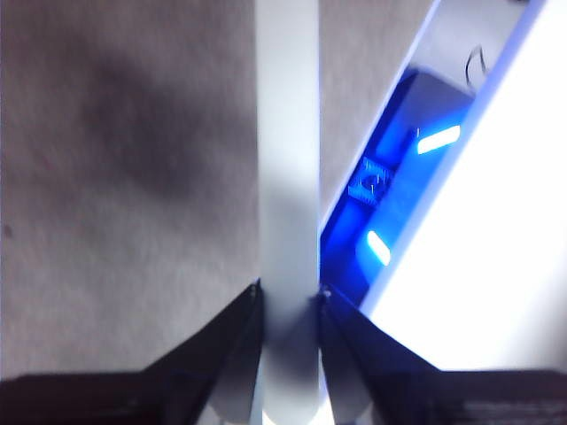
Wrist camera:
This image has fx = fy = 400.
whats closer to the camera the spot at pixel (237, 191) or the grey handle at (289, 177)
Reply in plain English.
Of the spot at pixel (237, 191) and the grey handle at (289, 177), nearest the camera position is the grey handle at (289, 177).
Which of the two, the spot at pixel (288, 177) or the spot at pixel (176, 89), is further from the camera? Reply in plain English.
In this photo, of the spot at pixel (288, 177) and the spot at pixel (176, 89), the more distant one is the spot at pixel (176, 89).
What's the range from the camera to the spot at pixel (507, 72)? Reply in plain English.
The distance between the lens and the spot at pixel (507, 72) is 0.23 metres.
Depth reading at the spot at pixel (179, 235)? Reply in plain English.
The estimated depth of the spot at pixel (179, 235) from the camera is 0.22 metres.
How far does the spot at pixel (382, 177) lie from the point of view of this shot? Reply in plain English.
From where the picture was taken, the spot at pixel (382, 177) is about 0.85 metres away.
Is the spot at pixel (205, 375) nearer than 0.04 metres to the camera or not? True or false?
False.
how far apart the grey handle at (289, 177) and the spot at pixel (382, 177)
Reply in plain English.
Measured in 3D, the distance from the grey handle at (289, 177) to the spot at pixel (382, 177) is 0.77 metres.
